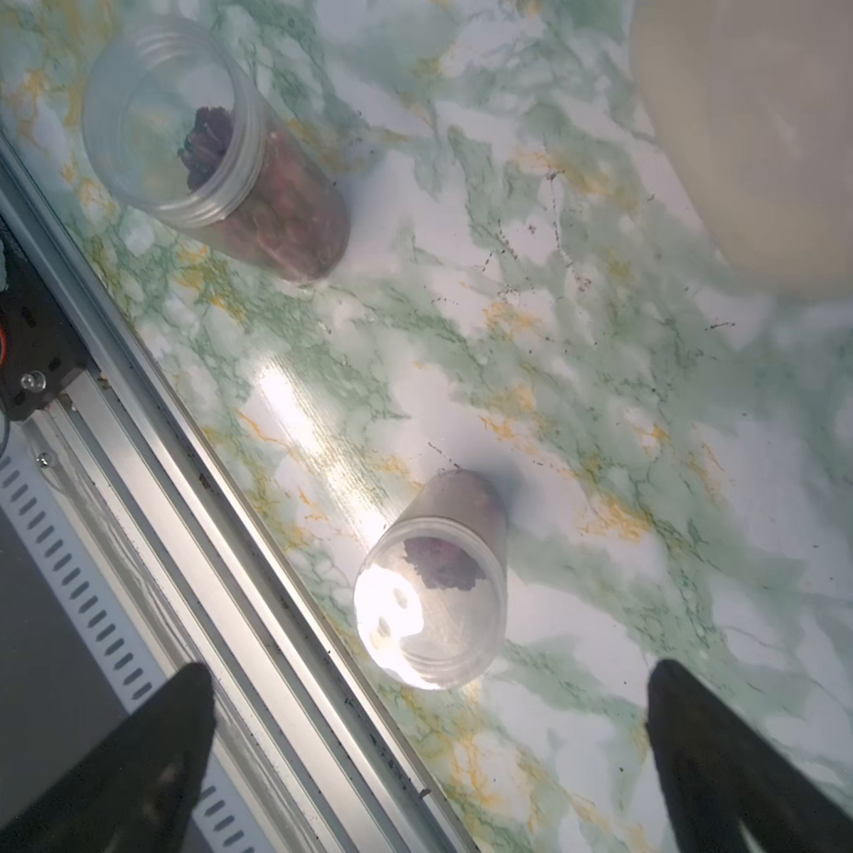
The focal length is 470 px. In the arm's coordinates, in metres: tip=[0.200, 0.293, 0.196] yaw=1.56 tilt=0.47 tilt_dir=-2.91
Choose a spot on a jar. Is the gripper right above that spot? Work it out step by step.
Jar: pixel (194, 152)
Where the gripper would land: (445, 568)
Offset right in the picture: about -0.096 m
Offset up in the picture: about 0.143 m
Picture right, in the arm's axes = (cos(yaw), sin(yaw)) = (cos(1.56), sin(1.56)) = (0.011, 1.000)
Picture up, in the arm's axes = (-sin(yaw), cos(yaw)) = (-1.000, 0.011)
Move = offset right * picture right + offset up * picture up = -0.096 * (0.011, 1.000) + 0.143 * (-1.000, 0.011) = (-0.144, -0.094) m
Goal = tip + move = (0.200, 0.293) + (-0.144, -0.094) = (0.056, 0.199) m
Distance to move = sqrt((-0.144)^2 + (-0.094)^2) = 0.172 m
Lined up (within 0.02 m)? 0.172 >= 0.02, so no
